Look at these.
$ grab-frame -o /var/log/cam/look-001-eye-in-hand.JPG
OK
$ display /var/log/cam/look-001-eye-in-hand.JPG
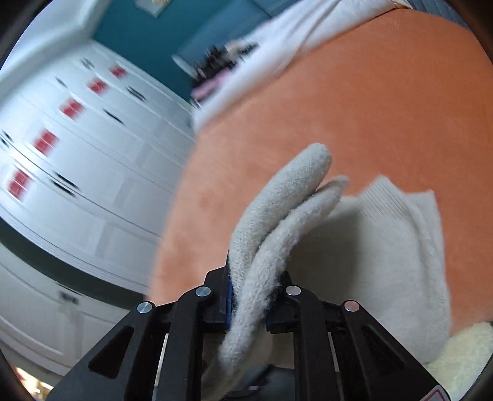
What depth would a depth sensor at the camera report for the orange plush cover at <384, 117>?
28.4cm
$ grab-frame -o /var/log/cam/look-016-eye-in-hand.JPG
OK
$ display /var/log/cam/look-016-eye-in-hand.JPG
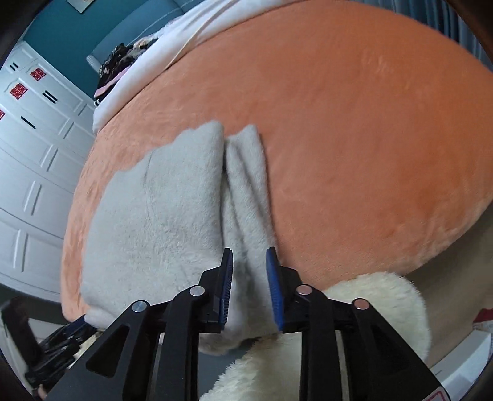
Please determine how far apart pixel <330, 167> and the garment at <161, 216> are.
17.4cm
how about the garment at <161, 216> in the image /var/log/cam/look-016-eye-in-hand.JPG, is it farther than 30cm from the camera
No
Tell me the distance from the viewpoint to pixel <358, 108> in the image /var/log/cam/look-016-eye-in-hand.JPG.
19.2cm
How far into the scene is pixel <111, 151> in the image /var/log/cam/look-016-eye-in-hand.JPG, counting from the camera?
54.4cm
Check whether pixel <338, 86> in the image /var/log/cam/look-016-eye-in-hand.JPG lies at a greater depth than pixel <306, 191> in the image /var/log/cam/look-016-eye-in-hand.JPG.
Yes
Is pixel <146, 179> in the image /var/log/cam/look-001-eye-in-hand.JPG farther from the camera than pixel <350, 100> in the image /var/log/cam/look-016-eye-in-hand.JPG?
Yes
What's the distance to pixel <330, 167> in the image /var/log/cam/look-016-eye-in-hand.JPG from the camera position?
18.0cm
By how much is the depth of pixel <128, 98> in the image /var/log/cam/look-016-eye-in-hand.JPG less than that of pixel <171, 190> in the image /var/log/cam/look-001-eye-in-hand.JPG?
77.3cm
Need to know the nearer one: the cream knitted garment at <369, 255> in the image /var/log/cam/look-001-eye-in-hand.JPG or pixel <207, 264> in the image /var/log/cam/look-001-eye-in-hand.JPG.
The cream knitted garment at <369, 255> in the image /var/log/cam/look-001-eye-in-hand.JPG
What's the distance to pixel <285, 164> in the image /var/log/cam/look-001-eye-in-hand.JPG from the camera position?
44.0cm
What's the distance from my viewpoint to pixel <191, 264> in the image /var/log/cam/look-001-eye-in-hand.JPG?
51.6cm
